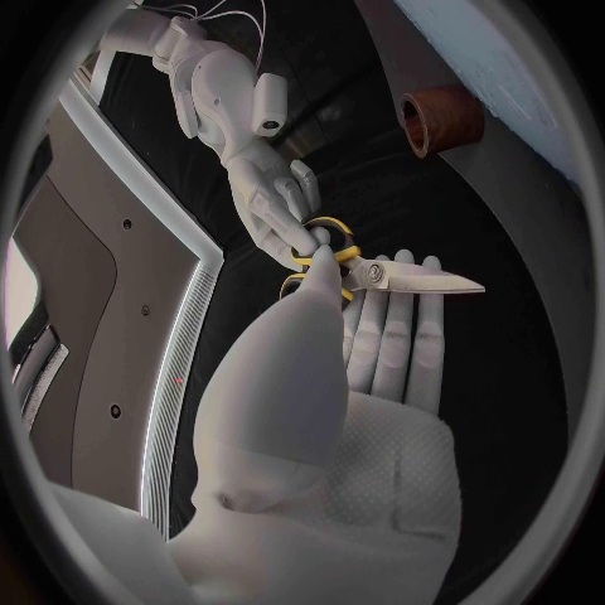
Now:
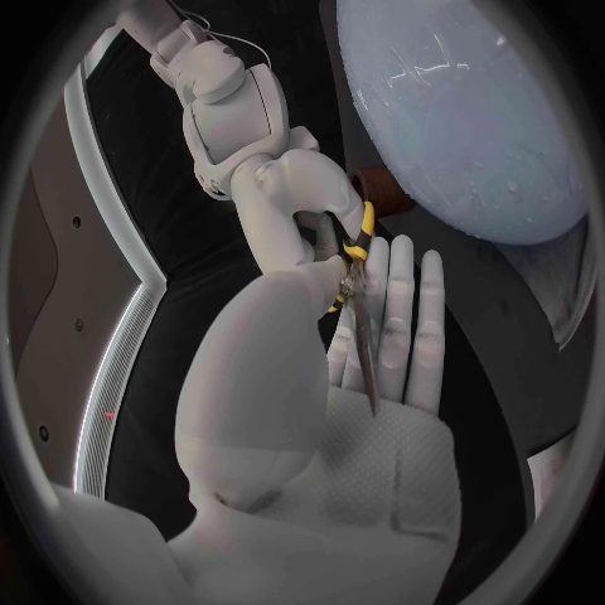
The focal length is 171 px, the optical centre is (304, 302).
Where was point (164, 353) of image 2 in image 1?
[226, 320]
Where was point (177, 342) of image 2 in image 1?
[237, 308]
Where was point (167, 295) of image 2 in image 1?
[224, 266]
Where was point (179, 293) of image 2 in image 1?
[236, 261]
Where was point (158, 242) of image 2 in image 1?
[209, 219]
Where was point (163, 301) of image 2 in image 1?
[222, 272]
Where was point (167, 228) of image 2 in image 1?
[215, 204]
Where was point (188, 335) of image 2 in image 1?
[248, 301]
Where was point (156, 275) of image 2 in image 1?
[213, 249]
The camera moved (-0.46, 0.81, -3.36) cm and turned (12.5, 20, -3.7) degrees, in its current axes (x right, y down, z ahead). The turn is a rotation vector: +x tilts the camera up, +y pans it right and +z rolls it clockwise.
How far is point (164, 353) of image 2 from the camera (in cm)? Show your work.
In image 1: (226, 320)
Lens distortion: too large to triangulate
Estimated depth ≈ 81.1 cm
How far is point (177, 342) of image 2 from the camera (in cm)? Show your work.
In image 1: (237, 308)
Lens distortion: too large to triangulate
Estimated depth ≈ 83.9 cm
